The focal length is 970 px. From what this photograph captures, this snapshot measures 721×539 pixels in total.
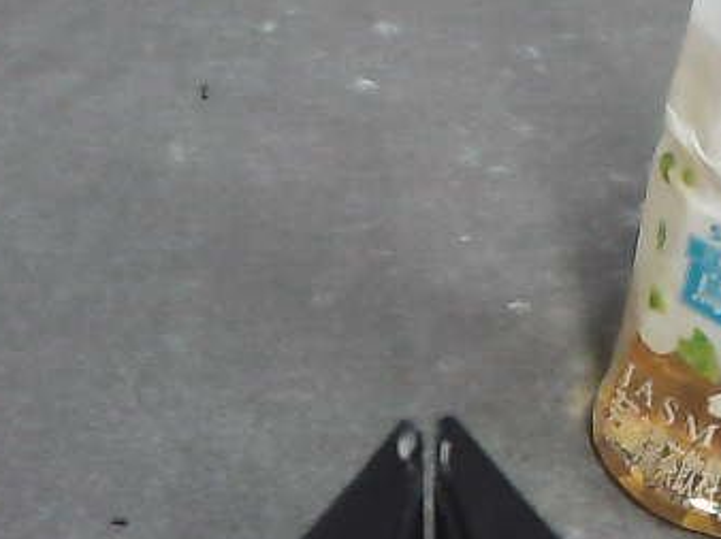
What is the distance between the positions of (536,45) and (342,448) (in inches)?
12.28

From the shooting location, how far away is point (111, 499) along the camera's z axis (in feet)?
0.868

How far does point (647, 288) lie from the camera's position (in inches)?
9.35

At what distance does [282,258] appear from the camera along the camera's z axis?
352 mm

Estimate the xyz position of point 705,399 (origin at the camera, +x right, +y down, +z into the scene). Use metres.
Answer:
(0.083, 0.032, 0.231)

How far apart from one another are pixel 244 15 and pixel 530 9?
167mm

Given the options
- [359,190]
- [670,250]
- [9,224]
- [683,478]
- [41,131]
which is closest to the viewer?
[670,250]

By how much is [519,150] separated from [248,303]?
0.156 metres

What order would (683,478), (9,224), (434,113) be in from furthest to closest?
1. (434,113)
2. (9,224)
3. (683,478)

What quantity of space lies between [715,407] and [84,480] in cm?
16.5

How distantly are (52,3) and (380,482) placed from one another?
49.3 centimetres

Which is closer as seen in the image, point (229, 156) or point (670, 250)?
point (670, 250)

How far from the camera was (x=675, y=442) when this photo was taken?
0.802ft

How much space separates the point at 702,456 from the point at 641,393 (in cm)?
2.1

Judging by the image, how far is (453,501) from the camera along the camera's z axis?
0.099 m

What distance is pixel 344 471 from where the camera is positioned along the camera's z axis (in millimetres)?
273

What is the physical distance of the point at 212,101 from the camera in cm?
44.8

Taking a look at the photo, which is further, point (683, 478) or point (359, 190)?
point (359, 190)

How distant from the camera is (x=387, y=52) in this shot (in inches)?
19.76

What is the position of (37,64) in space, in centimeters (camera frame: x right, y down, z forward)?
(-15.4, -9.8, 47.2)

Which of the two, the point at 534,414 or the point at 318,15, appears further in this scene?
the point at 318,15

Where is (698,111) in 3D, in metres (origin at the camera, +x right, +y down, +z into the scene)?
(0.073, -0.034, 0.204)

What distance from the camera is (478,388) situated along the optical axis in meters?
0.301
